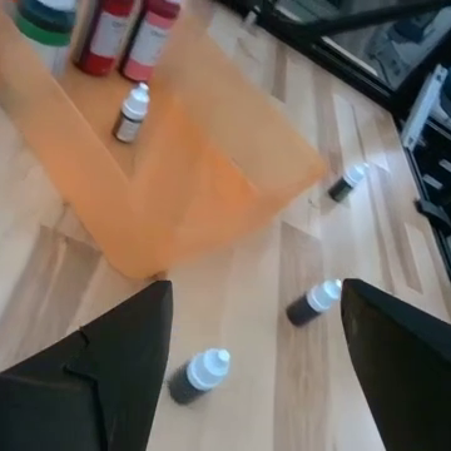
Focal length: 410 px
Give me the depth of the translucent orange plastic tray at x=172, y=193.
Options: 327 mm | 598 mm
327 mm
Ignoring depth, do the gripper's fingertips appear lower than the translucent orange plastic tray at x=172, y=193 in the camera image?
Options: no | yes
yes
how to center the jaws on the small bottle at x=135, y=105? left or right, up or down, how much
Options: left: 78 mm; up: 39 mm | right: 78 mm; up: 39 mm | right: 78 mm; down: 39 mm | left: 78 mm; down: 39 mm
left: 78 mm; up: 39 mm
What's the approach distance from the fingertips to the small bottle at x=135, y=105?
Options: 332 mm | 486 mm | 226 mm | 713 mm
226 mm
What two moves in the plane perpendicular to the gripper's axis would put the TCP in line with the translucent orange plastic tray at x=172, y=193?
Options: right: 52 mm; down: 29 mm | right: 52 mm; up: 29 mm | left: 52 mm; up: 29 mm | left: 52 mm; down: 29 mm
left: 52 mm; down: 29 mm
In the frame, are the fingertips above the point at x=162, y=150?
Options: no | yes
no
